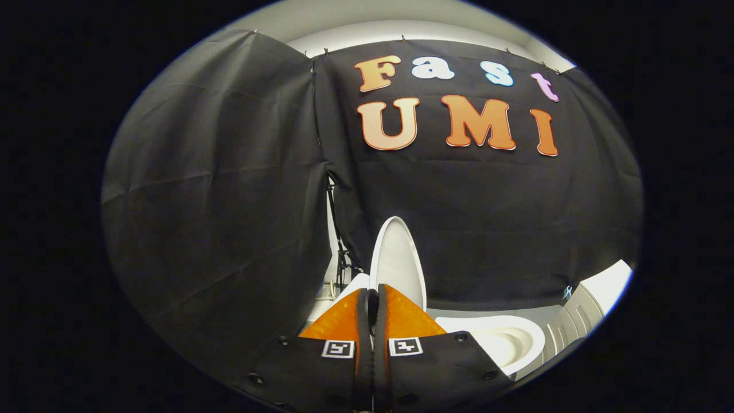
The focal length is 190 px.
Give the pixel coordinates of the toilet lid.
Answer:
(397,260)

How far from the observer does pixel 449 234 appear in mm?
1021

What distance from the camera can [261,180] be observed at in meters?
0.689

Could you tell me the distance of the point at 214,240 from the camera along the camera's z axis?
0.472 meters

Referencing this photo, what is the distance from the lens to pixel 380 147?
1003 millimetres

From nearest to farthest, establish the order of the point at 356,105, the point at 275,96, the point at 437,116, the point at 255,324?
the point at 255,324, the point at 275,96, the point at 437,116, the point at 356,105

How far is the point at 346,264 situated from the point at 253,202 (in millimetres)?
971

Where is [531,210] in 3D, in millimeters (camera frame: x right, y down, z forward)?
(903, -27, 786)

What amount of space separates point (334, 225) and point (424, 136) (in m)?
0.888

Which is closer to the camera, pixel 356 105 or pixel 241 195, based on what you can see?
pixel 241 195

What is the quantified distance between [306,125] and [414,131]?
0.611 m

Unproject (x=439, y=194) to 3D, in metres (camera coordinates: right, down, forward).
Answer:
(0.361, -0.125, 0.970)

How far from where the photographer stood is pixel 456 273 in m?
1.080

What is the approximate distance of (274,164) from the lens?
2.467 ft

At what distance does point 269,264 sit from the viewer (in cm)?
73.7

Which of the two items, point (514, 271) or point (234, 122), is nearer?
point (234, 122)

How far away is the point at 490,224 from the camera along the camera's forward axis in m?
0.910

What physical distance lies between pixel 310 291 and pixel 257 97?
4.074 ft
